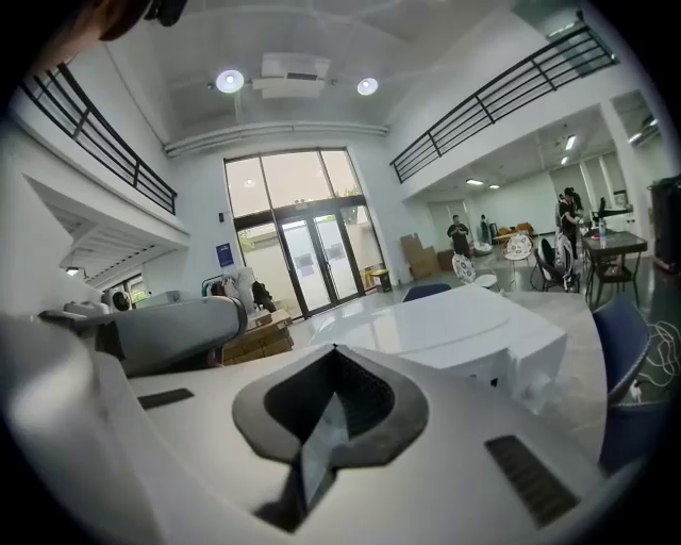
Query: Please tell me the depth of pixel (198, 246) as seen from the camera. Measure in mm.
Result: 2783
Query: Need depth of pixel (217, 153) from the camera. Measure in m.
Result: 2.925
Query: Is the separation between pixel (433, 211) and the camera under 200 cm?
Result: No.
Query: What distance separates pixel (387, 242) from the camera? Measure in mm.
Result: 4134
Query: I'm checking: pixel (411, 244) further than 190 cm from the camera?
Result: Yes.
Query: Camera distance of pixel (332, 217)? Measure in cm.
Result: 400.8
